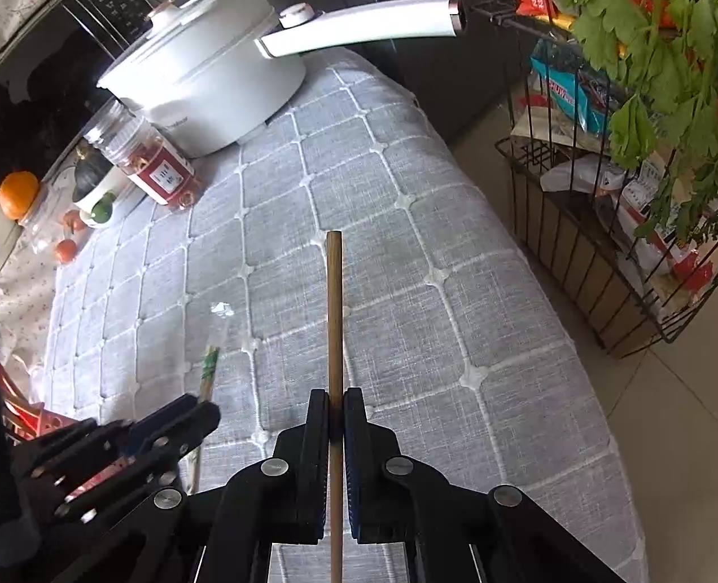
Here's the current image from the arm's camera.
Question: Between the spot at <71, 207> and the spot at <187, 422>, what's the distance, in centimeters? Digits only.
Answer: 52.9

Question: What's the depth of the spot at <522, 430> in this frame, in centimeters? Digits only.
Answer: 15.8

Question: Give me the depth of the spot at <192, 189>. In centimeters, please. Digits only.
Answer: 34.5

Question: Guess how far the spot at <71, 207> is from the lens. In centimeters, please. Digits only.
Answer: 42.7

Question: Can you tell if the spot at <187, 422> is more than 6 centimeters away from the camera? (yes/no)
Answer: Yes.

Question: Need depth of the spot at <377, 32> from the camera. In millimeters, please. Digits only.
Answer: 247

